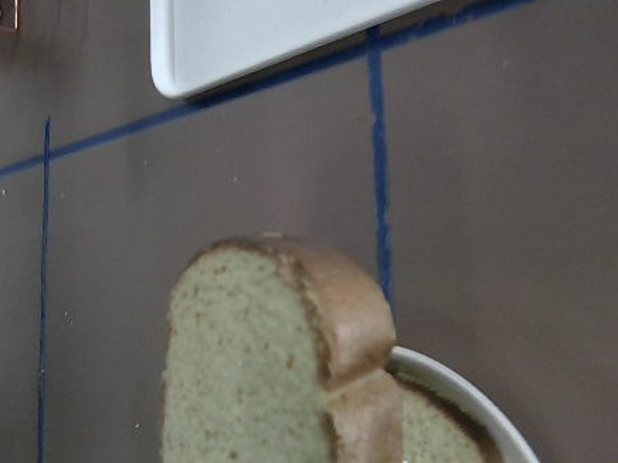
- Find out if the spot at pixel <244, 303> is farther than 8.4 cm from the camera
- yep
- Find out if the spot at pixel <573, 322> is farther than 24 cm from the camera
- yep
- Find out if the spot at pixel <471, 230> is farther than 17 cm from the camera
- yep
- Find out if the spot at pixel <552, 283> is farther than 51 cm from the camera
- nope
